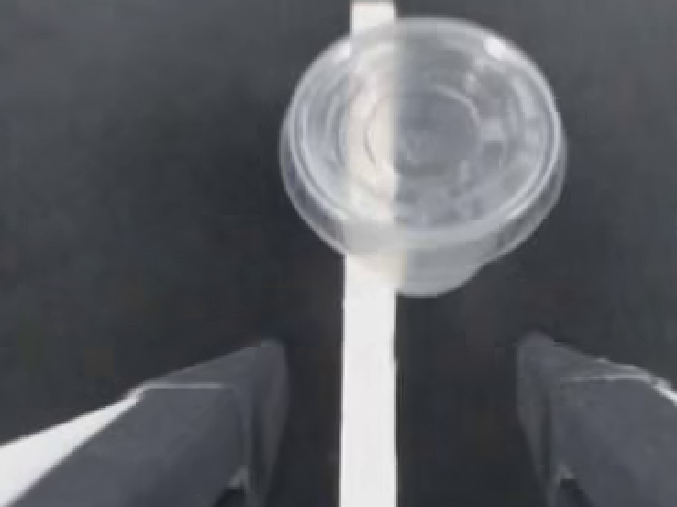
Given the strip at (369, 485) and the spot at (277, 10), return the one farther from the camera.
spot at (277, 10)
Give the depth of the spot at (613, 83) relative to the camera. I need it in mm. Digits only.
226
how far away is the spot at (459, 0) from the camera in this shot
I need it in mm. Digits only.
236
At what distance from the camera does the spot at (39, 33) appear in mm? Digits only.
237
